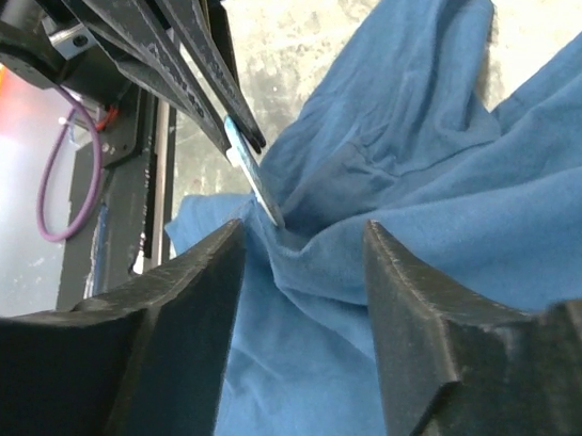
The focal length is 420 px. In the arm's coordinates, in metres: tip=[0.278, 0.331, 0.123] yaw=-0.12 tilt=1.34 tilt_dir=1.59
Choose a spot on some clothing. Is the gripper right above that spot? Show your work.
Clothing: at (520, 198)
Spot straight below the gripper: (355, 255)
Gap right in the image ~ 0.067 m
Gap up in the image ~ 0.022 m
Image right, in the arm's axes = (cos(yaw), sin(yaw)) = (cos(-0.12), sin(-0.12)) = (0.993, -0.120)
Image up, in the arm's axes = (-sin(yaw), cos(yaw)) = (0.120, 0.993)
Move = gap right * image right + gap up * image up = 0.067 * (0.993, -0.120) + 0.022 * (0.120, 0.993) = (0.069, 0.014) m
Target = tip + move = (0.278, 0.331) + (0.069, 0.014) = (0.347, 0.345) m
Length of the move = sqrt(0.069**2 + 0.014**2) = 0.070 m
Lined up (within 0.02 m)? 0.070 >= 0.02, so no
